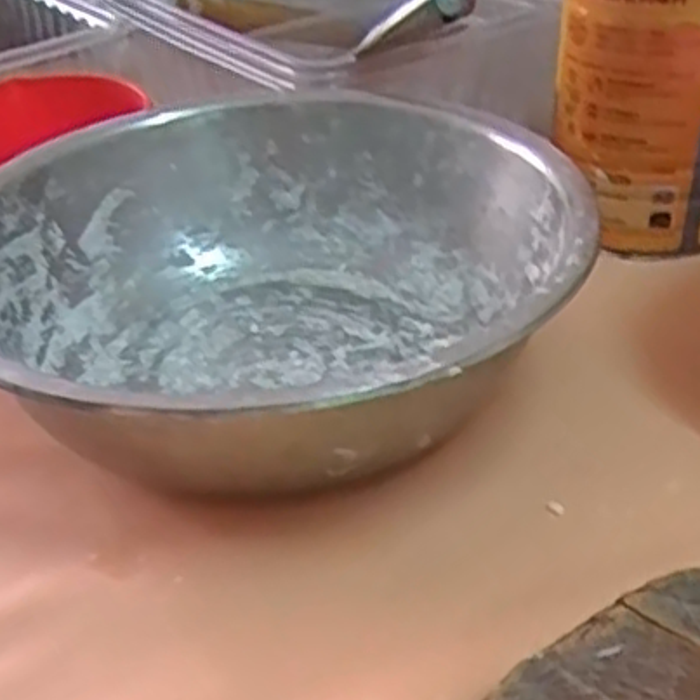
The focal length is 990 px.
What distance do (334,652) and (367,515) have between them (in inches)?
3.12

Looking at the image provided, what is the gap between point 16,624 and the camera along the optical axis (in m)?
0.425

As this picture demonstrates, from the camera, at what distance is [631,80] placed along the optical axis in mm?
607

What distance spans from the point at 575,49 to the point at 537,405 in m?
0.249

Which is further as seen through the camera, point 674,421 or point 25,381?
point 674,421

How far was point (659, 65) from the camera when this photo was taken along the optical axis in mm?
600

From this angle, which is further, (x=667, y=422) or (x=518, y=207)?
(x=518, y=207)

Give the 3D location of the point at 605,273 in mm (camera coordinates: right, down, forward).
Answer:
(168, -50, 659)

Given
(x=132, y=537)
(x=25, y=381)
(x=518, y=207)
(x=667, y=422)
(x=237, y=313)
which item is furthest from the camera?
(x=237, y=313)

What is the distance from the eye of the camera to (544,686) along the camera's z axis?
34.1 cm

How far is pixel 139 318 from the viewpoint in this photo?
2.074 feet

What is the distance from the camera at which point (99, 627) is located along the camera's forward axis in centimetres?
42.3

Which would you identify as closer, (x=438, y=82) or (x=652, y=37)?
(x=652, y=37)

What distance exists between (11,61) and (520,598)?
1.827ft

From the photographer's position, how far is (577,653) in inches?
13.83

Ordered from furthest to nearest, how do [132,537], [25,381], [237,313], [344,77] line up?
[344,77] > [237,313] > [132,537] > [25,381]

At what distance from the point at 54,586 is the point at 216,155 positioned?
32.0 centimetres

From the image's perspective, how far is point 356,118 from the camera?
0.647 metres

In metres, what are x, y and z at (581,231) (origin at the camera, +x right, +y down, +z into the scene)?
(0.111, -0.056, 0.479)

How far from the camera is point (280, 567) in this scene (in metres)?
0.433

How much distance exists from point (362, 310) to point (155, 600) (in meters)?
0.260

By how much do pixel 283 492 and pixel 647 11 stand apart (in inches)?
14.27

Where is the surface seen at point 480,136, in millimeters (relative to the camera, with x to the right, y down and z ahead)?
(76, -125, 587)
